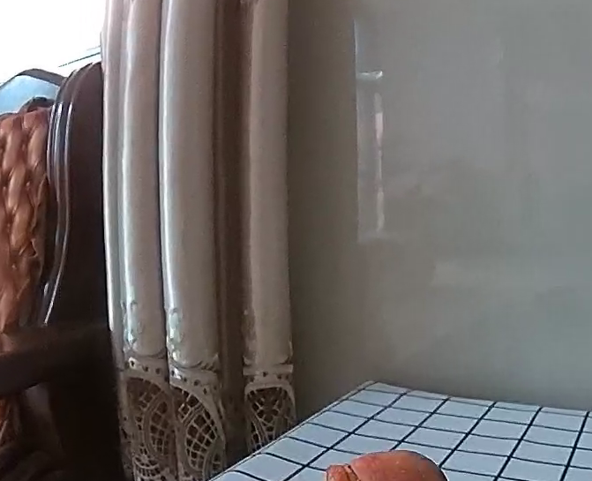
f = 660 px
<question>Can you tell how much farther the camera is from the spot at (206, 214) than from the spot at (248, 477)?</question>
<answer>211 mm</answer>
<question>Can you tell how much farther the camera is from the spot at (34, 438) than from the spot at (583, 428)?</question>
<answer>202 mm</answer>
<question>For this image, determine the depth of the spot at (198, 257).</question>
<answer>683 mm</answer>
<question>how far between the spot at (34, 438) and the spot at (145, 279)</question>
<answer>254 mm</answer>
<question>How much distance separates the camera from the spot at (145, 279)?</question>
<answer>696 mm</answer>
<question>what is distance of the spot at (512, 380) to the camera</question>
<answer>652 mm</answer>
